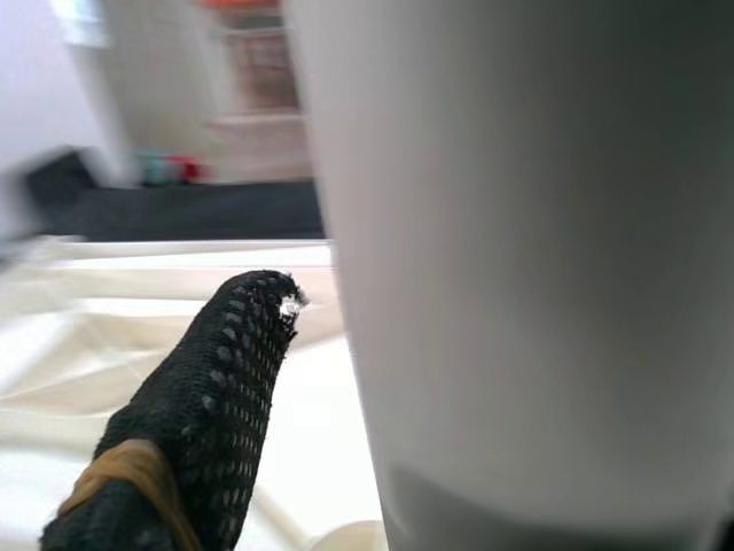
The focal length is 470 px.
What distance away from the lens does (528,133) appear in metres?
0.039

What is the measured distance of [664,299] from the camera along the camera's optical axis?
0.044 metres

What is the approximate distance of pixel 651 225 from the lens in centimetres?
4.1

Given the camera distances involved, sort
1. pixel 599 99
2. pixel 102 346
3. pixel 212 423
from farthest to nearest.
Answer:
pixel 102 346 → pixel 212 423 → pixel 599 99

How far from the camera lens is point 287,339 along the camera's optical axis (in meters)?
0.086

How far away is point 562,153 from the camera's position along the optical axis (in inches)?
1.55

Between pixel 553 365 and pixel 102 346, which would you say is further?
pixel 102 346

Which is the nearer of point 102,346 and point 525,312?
point 525,312

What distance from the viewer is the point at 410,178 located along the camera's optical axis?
46mm

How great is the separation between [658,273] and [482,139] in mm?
21

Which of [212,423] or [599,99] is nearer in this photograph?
[599,99]

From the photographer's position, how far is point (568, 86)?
3.7 cm

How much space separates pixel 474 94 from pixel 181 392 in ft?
0.168

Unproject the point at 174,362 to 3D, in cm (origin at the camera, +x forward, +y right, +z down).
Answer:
(6.7, -2.8, 1.3)

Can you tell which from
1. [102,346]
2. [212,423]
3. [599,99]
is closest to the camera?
[599,99]

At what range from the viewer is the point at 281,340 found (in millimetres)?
84

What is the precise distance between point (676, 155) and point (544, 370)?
2.5cm

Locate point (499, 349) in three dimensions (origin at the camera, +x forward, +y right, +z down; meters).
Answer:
(0.051, 0.015, 0.008)

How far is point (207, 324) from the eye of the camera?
7.4 centimetres

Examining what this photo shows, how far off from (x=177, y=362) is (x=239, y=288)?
0.018 m

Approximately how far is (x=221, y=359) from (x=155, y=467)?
0.016 m

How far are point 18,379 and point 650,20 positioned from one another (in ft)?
1.475

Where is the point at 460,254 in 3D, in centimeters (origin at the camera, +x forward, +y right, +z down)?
(4.7, 0.9, -0.2)
